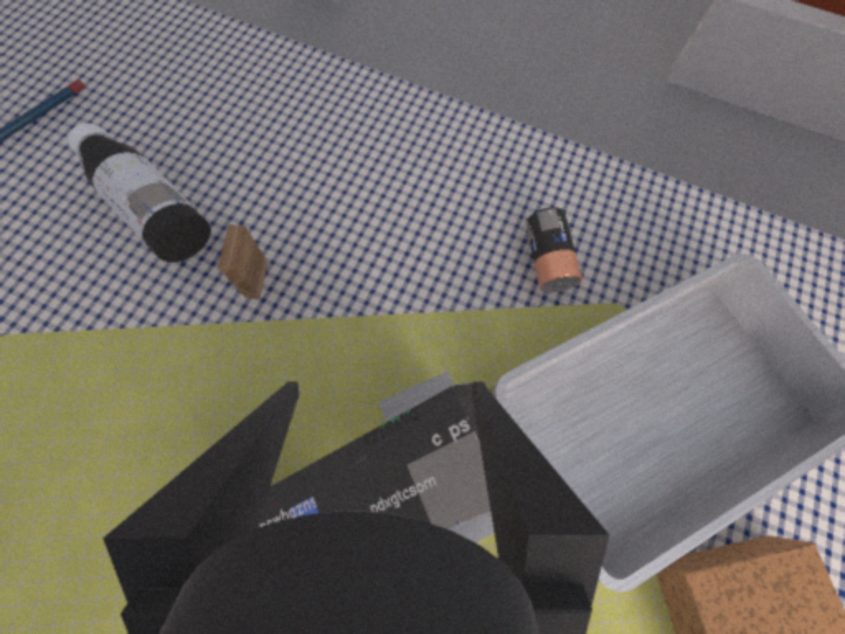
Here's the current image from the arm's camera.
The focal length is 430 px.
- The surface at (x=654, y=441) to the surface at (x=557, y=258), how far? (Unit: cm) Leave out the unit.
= 15.1
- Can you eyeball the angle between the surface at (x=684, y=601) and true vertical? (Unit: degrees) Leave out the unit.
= 0
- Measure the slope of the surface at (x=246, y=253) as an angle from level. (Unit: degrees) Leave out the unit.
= 89
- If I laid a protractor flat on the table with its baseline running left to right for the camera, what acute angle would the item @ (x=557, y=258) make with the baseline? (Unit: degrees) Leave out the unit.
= 84
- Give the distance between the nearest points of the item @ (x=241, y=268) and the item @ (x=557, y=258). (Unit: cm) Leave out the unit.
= 21.6
